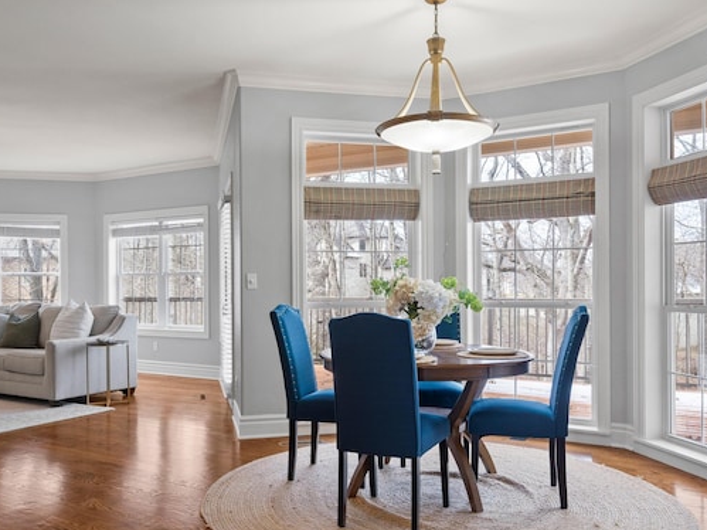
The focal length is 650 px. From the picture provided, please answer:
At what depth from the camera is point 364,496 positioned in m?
3.24

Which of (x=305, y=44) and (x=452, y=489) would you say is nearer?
(x=452, y=489)

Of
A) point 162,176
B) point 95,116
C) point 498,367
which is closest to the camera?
point 498,367

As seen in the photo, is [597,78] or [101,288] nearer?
[597,78]

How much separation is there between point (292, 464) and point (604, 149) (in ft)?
9.52

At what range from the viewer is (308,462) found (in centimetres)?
386

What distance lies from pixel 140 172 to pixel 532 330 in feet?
17.8

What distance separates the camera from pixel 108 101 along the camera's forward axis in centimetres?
526

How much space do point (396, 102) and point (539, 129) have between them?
1.08m

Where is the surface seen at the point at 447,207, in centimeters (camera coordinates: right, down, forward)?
(71, -44, 498)

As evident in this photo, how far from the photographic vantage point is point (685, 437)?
13.3ft

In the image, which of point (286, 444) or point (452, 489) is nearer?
point (452, 489)

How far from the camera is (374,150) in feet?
16.6

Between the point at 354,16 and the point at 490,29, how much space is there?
837 mm

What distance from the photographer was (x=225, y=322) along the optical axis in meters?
6.42

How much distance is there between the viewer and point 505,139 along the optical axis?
16.0 ft

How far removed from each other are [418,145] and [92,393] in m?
4.18

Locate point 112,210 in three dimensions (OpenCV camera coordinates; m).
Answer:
(-3.10, -0.70, 8.33)

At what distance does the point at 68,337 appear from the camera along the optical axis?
6036 millimetres

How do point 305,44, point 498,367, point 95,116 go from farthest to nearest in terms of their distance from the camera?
point 95,116 > point 305,44 > point 498,367

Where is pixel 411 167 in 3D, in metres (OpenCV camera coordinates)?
(0.45, -0.75, 5.05)

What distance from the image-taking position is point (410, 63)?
446 centimetres

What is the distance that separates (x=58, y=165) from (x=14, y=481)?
17.4ft
